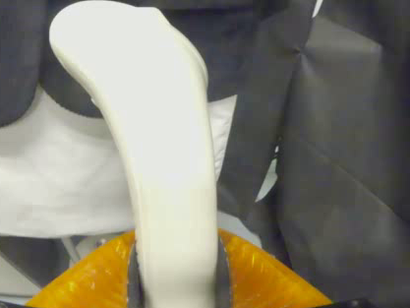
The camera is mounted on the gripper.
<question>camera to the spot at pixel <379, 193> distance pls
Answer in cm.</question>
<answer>77.3cm or so.</answer>
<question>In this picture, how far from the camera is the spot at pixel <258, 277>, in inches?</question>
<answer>The camera is 4.2in from the spot at pixel <258, 277>.</answer>
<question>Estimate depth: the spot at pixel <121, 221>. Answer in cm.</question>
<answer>I'd estimate 33.0cm.</answer>
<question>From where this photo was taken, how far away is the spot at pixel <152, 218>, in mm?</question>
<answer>Around 113mm.</answer>
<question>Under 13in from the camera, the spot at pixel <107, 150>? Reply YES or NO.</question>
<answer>YES</answer>
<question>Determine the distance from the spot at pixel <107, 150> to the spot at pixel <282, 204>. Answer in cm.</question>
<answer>About 94.4cm, straight-line.</answer>
